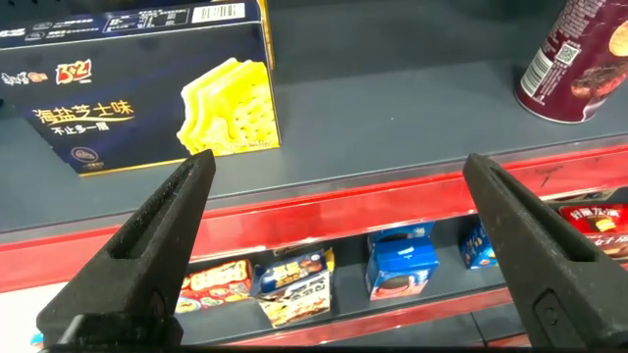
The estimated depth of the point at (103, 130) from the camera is 8.7 in.
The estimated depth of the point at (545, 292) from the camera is 3.1 in.
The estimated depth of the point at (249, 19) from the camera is 7.3 in.
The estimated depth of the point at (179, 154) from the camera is 9.9 in.
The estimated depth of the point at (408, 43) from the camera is 14.0 in.
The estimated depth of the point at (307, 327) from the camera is 22.1 in.
